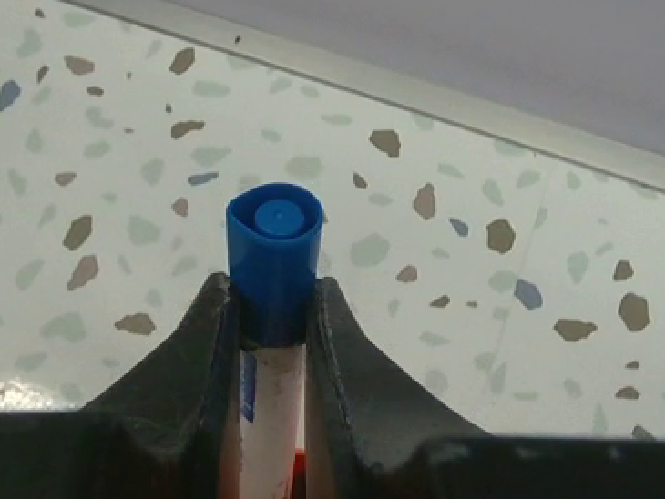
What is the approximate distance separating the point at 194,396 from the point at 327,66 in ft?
1.176

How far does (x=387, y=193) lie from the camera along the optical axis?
37.5 centimetres

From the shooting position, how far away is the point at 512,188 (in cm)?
37.8

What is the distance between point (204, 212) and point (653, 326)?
22.4cm

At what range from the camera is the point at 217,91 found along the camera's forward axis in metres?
0.399

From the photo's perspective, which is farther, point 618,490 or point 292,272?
point 292,272

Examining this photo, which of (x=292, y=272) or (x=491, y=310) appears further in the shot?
(x=491, y=310)

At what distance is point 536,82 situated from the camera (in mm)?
401

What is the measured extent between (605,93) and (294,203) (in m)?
0.314

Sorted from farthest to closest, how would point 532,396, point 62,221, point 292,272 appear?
point 62,221 → point 532,396 → point 292,272

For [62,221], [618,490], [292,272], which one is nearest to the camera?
[618,490]

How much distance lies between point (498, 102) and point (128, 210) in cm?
21.4

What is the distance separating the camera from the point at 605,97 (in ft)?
1.287

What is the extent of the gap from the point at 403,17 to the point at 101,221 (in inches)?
7.84

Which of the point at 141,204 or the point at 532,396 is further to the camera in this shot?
the point at 141,204

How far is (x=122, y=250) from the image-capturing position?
14.12 inches

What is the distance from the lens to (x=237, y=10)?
435mm

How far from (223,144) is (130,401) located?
0.312 m

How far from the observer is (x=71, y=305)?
346 mm

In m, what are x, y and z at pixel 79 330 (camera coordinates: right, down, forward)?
(-0.122, 0.039, 0.341)

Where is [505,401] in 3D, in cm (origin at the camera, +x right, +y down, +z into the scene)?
(7.7, 6.8, 33.3)

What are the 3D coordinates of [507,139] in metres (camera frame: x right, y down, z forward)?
(0.095, -0.060, 0.395)

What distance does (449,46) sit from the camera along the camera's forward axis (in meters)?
0.403
